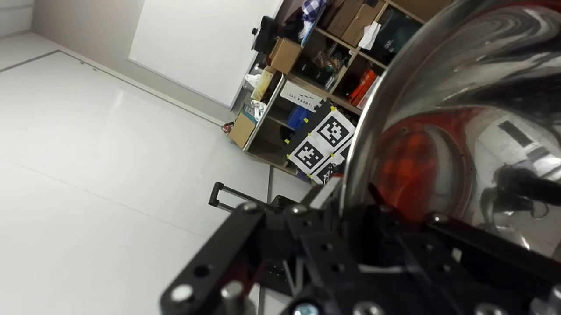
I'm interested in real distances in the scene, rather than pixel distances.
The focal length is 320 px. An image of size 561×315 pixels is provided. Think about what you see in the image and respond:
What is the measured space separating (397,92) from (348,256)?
0.072 metres

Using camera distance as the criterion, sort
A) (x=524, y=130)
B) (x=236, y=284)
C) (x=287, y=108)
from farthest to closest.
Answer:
(x=287, y=108) > (x=524, y=130) > (x=236, y=284)

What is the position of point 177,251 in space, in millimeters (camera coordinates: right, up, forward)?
(-669, -610, 2095)

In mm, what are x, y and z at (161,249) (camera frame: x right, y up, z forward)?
(-760, -583, 2048)

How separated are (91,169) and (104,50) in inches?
74.83

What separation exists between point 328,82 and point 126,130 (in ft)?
6.146

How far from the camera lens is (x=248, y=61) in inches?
142.02

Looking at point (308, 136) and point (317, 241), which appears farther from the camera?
point (308, 136)

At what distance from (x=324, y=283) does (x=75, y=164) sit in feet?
8.627

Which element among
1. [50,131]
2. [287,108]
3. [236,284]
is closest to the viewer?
[236,284]

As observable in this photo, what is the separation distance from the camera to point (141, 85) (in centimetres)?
370.0

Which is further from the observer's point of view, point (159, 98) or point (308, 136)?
point (159, 98)

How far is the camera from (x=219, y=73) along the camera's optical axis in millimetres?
3690

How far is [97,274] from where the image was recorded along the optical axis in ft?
5.633

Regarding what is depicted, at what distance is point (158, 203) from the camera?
2355 millimetres

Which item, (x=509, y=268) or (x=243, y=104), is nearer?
(x=509, y=268)

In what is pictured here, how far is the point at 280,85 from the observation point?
2.932 meters

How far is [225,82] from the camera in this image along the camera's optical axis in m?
3.744

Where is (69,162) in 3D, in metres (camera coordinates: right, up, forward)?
(-1.472, -0.033, 2.251)

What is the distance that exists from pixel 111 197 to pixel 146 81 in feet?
6.517

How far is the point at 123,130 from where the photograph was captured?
2.854 m

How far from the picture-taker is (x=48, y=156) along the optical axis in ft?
7.230

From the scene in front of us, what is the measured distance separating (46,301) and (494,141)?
1.902 m
